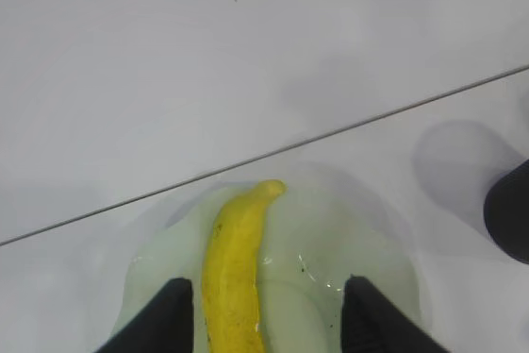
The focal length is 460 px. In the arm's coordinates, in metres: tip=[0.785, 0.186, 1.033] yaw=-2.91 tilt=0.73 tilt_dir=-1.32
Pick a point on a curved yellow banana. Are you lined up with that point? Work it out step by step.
Curved yellow banana: pixel (230, 297)
Going straight down, the gripper lands at: (267, 346)
Offset right in the image ≈ -0.026 m
Offset up in the image ≈ 0.030 m
Image right, in the arm's axes = (cos(yaw), sin(yaw)) = (cos(-2.91), sin(-2.91)) = (-0.973, -0.230)
Image up, in the arm's axes = (-sin(yaw), cos(yaw)) = (0.230, -0.973)
Move = offset right * image right + offset up * image up = -0.026 * (-0.973, -0.230) + 0.030 * (0.230, -0.973) = (0.032, -0.023) m
Target = tip + move = (0.785, 0.186) + (0.032, -0.023) = (0.817, 0.163) m
Length of the move = sqrt(0.032^2 + (-0.023)^2) = 0.039 m
Lined up (within 0.02 m)? 0.039 >= 0.02, so no
